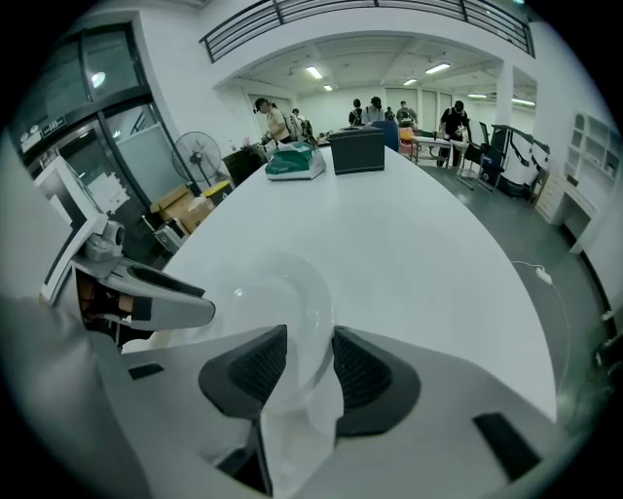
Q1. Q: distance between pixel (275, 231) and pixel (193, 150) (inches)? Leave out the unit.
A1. 107.3

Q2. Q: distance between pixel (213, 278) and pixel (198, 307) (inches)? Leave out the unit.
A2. 3.5

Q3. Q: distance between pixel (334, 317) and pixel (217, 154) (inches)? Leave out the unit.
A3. 116.7

